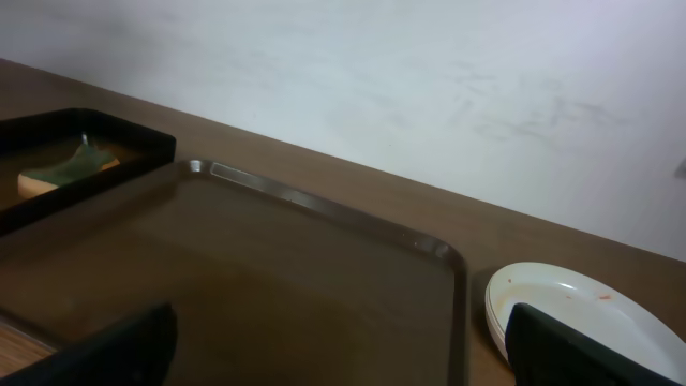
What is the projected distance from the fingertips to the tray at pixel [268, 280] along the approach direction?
The approach-axis offset between the TCP and the tray at pixel [268, 280] is 20.6 cm.
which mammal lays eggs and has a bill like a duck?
the platypus
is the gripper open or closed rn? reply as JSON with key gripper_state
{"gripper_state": "open"}
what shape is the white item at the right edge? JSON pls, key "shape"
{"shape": "round"}
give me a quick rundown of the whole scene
A large dark brown tray with a raised rim sits on a wooden surface, with a white dish to its right and a black-edged container holding something green and tan to its left. A plain whitish surface fills the background. Two dark, blurry gripper fingers show at the bottom of the frame.
